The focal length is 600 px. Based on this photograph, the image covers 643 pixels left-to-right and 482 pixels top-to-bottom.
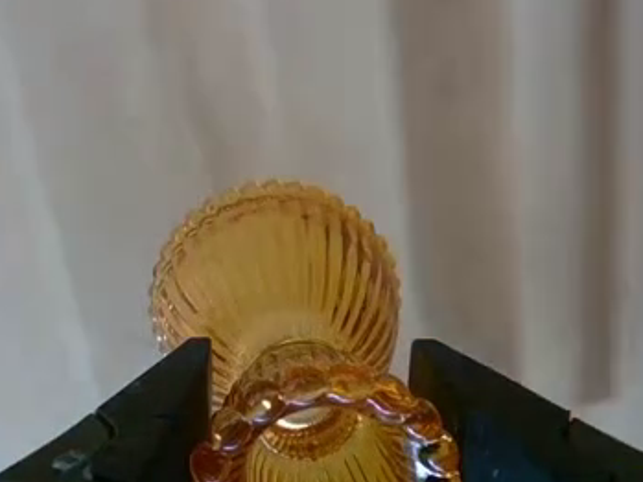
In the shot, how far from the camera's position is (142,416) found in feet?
0.24

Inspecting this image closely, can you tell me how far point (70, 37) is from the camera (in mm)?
205

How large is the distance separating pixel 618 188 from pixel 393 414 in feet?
0.69

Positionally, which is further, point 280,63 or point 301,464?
point 280,63

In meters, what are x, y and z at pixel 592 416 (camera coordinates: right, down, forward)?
(0.121, 0.080, 0.277)

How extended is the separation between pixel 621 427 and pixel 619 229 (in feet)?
0.31

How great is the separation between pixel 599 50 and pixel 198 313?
194 mm

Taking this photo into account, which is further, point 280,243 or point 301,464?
point 280,243

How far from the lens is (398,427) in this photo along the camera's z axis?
0.267 ft

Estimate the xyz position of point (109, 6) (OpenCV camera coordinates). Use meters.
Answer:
(-0.074, -0.082, 0.205)

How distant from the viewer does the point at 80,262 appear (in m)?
0.22

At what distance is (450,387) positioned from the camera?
0.294 feet

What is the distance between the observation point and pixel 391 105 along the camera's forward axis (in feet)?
0.76

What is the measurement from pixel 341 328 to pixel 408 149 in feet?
0.43

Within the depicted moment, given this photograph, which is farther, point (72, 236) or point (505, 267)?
point (505, 267)

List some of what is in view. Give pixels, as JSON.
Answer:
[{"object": "amber candle stick holder", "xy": [284, 372]}]

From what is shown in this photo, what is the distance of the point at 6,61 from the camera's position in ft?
0.66

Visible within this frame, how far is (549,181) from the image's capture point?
24.9cm
